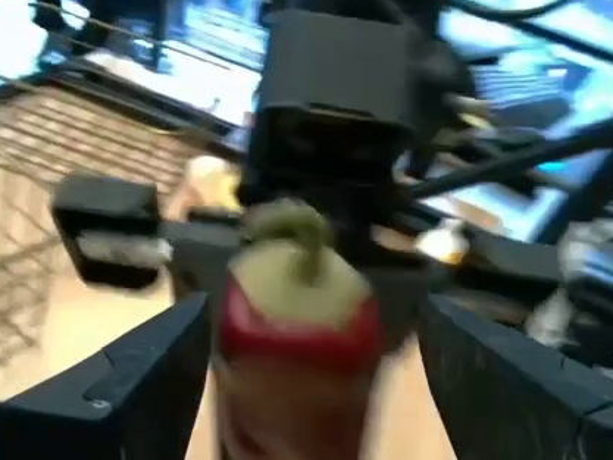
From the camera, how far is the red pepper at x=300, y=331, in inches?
4.4 inches
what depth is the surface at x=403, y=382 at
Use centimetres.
44.4 centimetres
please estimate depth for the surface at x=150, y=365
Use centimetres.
7.0 centimetres
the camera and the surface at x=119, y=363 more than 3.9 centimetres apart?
Yes
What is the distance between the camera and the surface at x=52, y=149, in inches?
21.8 inches
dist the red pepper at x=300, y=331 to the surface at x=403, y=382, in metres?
0.363 metres
